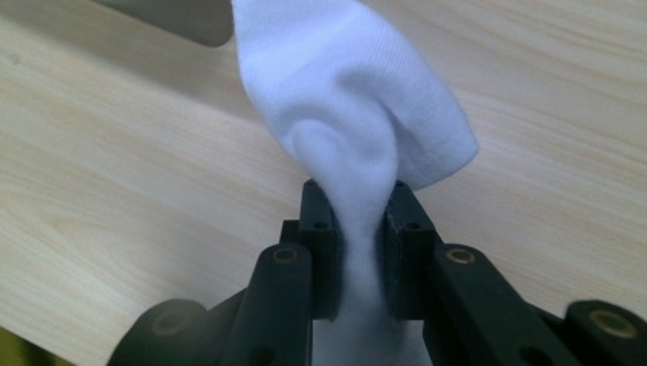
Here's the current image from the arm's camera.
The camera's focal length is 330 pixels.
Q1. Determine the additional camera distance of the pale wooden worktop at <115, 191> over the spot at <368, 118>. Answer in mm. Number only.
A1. 106

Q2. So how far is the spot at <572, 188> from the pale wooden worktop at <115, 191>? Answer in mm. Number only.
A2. 244

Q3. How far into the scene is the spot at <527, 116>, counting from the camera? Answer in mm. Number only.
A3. 163

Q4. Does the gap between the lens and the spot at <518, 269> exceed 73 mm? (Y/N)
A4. Y

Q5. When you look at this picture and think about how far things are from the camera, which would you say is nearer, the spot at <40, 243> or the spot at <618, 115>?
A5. spot at <618, 115>

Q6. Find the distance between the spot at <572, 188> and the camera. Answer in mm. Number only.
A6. 162

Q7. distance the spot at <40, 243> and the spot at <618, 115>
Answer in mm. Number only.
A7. 320

